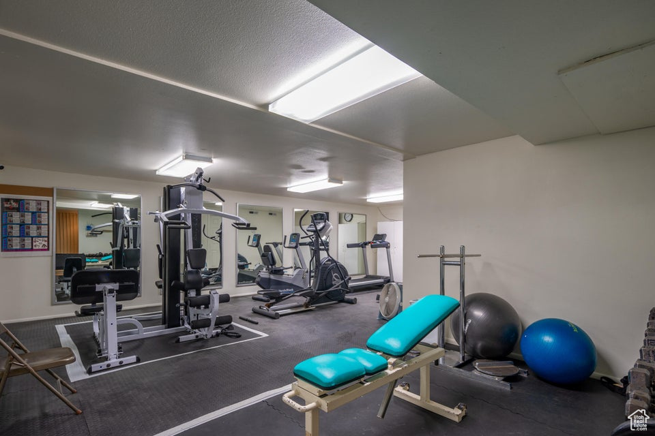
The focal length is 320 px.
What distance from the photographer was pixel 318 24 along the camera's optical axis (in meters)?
1.52

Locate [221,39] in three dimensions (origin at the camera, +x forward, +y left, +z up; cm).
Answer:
(161, 54, 90)

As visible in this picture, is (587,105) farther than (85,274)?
No

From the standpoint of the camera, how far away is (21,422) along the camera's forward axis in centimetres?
208

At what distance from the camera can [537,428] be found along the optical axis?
2018mm

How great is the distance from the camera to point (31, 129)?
2.94 metres

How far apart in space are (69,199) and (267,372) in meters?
4.41

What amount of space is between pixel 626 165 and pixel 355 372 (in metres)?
2.76

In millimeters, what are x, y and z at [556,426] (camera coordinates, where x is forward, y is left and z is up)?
(2039, -1460, -1330)

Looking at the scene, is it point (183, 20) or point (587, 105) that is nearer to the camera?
point (183, 20)

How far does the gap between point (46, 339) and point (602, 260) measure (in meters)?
5.84

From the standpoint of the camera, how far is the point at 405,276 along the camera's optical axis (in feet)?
12.9

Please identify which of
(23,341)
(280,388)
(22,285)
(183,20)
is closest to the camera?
(183,20)

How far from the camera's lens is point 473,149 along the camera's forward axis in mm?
3441

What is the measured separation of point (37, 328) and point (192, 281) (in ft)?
7.78

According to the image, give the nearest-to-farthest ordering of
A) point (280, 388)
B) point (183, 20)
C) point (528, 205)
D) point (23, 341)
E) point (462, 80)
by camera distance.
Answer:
point (183, 20)
point (462, 80)
point (280, 388)
point (528, 205)
point (23, 341)

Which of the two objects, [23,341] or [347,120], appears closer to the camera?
[347,120]

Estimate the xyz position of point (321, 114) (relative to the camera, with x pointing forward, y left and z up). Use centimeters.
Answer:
(254, 5, 82)

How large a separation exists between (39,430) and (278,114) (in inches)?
104

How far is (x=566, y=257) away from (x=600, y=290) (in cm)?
34

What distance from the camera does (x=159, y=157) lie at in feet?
13.0

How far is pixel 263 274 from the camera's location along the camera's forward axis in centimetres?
643

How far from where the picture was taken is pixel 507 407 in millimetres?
2275
